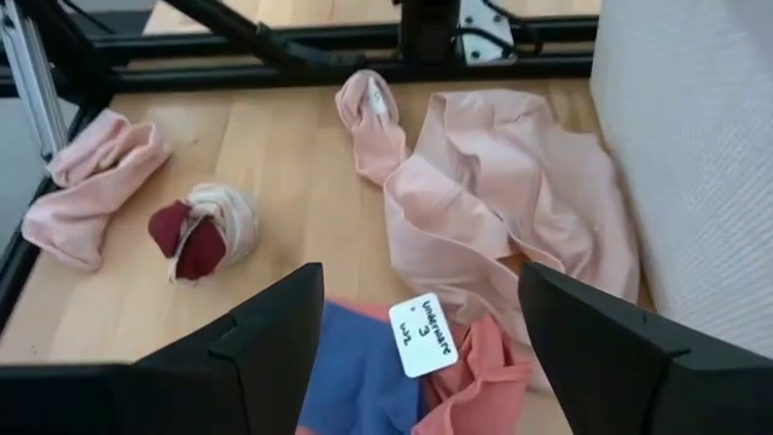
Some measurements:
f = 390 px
- Suppose the image is mirrored so that its top and bottom trade places. Is the pink garment @ 103,167 then on the right or left side?
- Left
- In a horizontally flipped print of this photo, which half, right or left, should you tell a friend to check for the pink garment @ 103,167?
- Right
